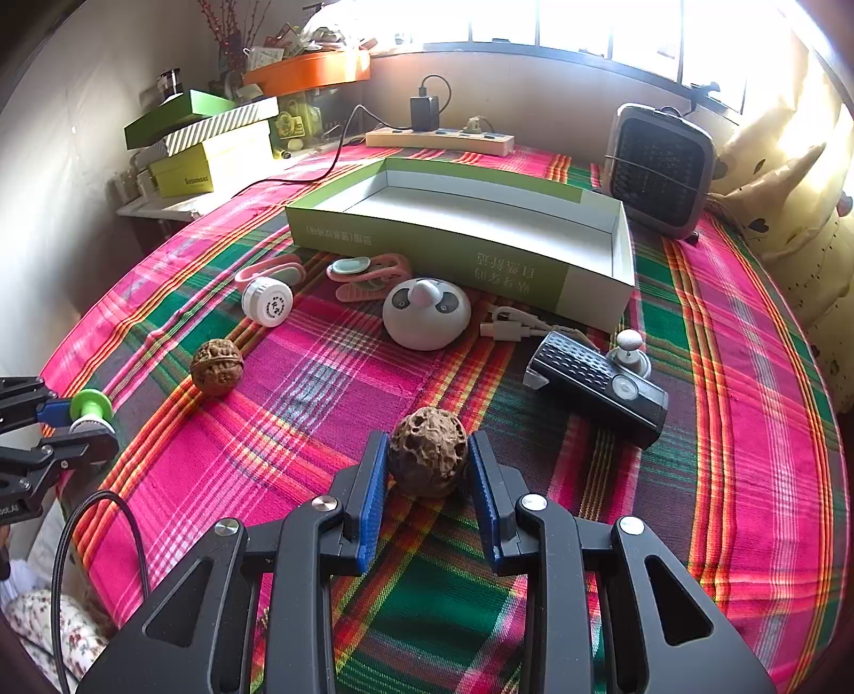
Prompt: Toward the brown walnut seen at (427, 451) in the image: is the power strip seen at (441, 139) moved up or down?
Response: Down

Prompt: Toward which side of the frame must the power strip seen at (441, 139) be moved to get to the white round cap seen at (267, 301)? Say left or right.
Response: Left

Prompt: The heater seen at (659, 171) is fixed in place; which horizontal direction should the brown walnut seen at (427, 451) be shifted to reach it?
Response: Right

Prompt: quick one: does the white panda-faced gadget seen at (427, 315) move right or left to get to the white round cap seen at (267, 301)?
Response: Left

